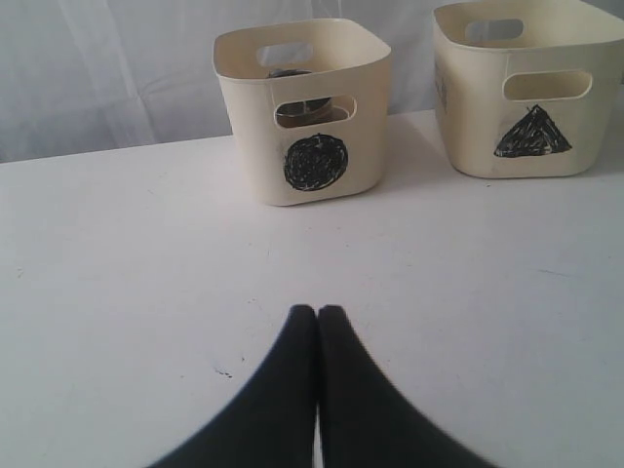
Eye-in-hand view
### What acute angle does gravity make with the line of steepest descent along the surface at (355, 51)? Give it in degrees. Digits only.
7

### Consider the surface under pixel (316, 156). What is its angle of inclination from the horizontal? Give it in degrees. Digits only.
85

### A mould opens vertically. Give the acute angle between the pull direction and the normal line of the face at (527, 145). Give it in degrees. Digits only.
81

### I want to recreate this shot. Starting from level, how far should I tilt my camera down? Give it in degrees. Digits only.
34

